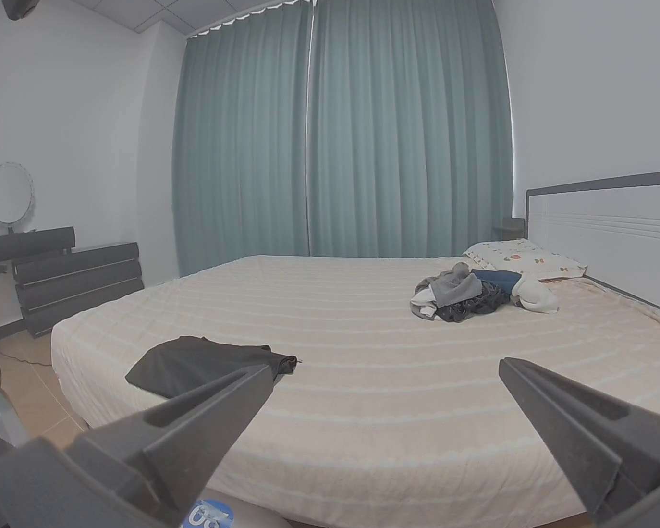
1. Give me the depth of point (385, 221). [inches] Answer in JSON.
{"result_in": 76.2}
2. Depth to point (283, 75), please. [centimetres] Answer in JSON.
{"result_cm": 191.9}
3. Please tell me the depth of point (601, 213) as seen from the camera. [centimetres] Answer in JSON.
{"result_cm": 62.1}
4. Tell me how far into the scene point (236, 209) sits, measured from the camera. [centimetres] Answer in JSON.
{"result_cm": 232.2}
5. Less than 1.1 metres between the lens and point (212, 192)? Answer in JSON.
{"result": false}
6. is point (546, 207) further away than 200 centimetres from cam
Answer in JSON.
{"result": false}
